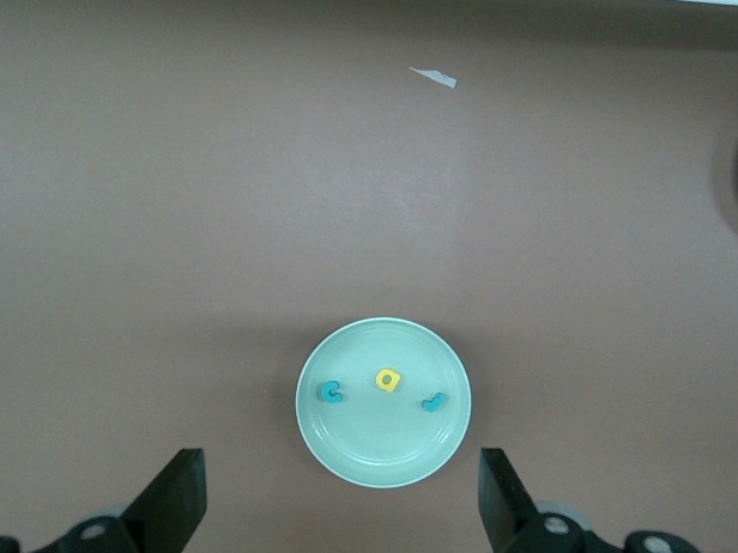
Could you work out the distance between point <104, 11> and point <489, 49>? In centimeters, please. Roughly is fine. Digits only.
43
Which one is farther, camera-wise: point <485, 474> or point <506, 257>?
point <506, 257>
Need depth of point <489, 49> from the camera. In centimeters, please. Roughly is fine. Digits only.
52
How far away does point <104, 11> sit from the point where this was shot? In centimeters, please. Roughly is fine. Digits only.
52
